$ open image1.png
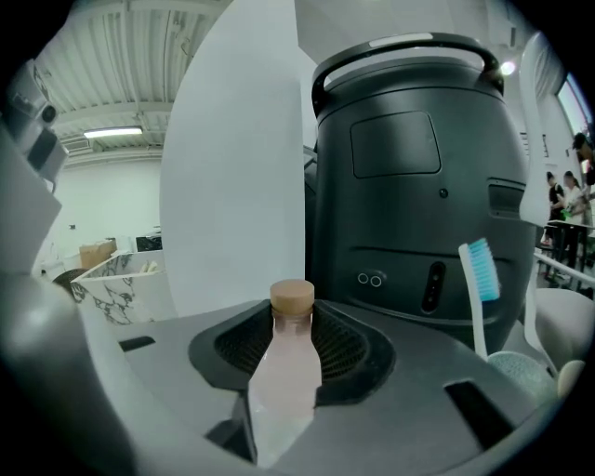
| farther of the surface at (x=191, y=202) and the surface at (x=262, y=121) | the surface at (x=262, y=121) |
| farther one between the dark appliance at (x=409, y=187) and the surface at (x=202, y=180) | the dark appliance at (x=409, y=187) |
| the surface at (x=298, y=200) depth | 0.266 metres |
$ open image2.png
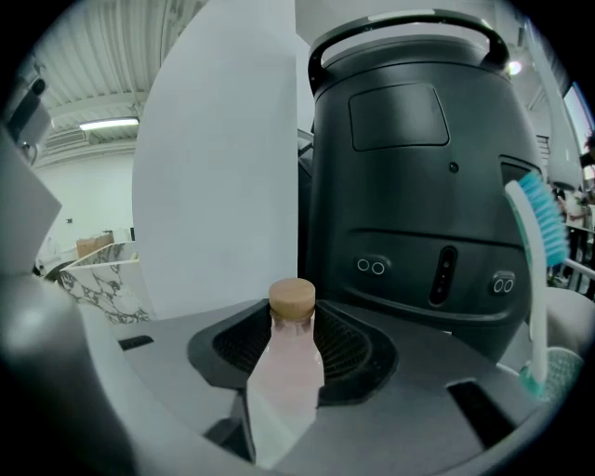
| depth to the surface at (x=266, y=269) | 0.223 metres |
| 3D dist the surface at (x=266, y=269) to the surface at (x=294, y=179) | 0.158 metres |
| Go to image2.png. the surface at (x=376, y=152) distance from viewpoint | 0.187 metres |
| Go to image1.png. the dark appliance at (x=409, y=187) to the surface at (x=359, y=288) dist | 0.209 metres |
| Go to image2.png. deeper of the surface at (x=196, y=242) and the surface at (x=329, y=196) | the surface at (x=329, y=196) |
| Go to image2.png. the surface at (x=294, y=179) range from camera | 0.234 metres |
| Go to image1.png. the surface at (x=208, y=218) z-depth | 0.170 metres |
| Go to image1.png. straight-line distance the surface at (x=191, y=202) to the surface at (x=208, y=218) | 0.031 metres |
